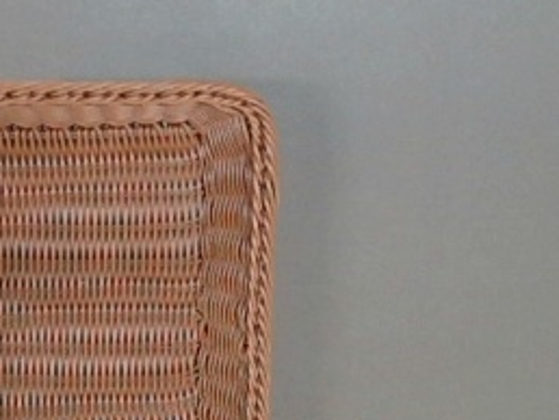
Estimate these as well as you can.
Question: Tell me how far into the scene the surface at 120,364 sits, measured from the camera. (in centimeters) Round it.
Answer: 58

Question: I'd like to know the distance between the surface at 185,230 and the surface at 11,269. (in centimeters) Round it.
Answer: 12

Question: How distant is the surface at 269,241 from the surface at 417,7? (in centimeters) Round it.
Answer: 19

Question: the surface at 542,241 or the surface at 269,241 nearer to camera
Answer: surface at 269,241

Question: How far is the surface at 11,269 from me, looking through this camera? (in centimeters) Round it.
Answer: 55

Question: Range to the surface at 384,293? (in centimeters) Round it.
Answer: 62

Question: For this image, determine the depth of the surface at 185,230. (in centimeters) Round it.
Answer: 57

